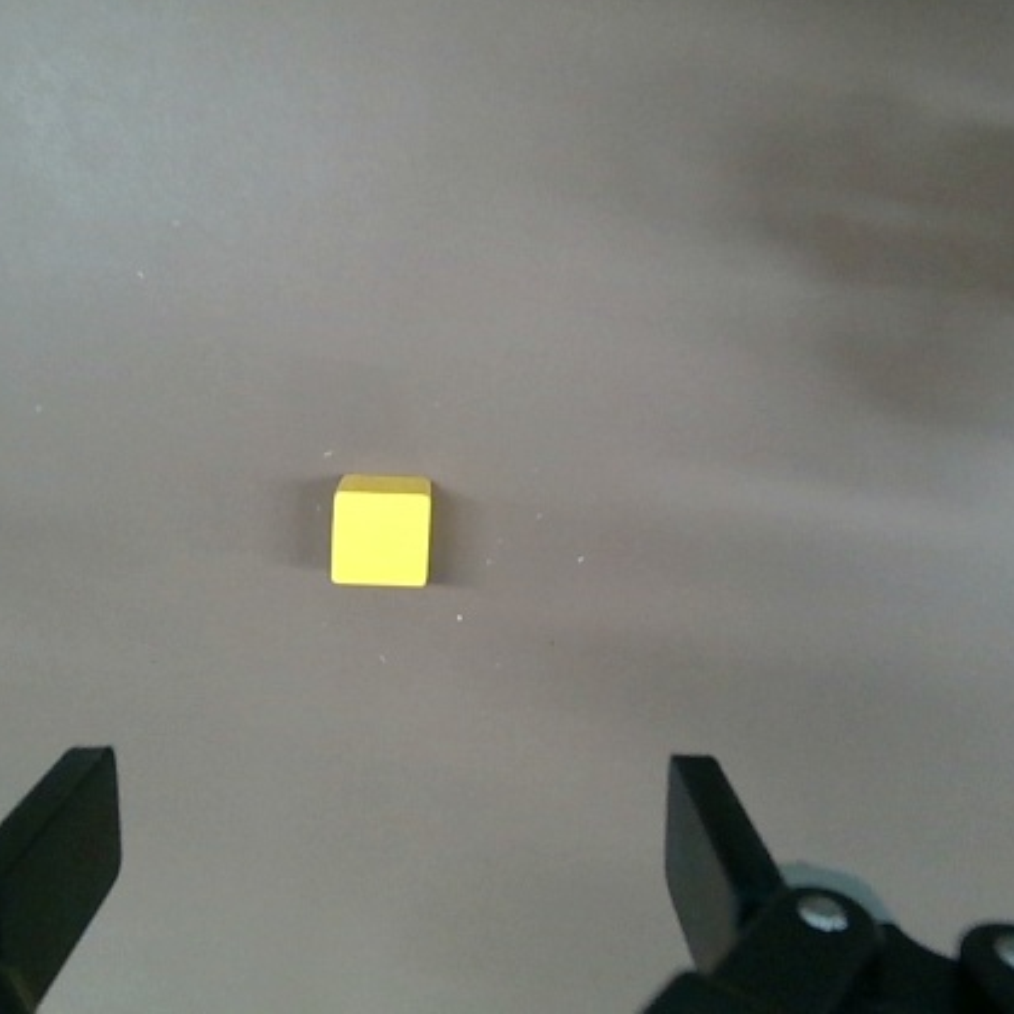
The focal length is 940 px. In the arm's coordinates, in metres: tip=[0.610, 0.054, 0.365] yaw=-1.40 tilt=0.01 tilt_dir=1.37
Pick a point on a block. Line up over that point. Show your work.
Block: pixel (378, 511)
Spot straight below the gripper: (441, 468)
Gap right in the image ≈ -0.032 m
Gap up in the image ≈ -0.014 m
Image right, in the arm's axes = (cos(yaw), sin(yaw)) = (cos(-1.40), sin(-1.40)) = (0.170, -0.985)
Image up, in the arm's axes = (-sin(yaw), cos(yaw)) = (0.985, 0.170)
Move = gap right × image right + gap up × image up = -0.032 × (0.170, -0.985) + (-0.014) × (0.985, 0.170) = (-0.019, 0.029) m
Target = tip + move = (0.610, 0.054) + (-0.019, 0.029) = (0.591, 0.083) m
Distance to move = √((-0.019)² + 0.029²) = 0.035 m
Lined up before moving (within 0.02 m)? 0.035 ≥ 0.02, so no
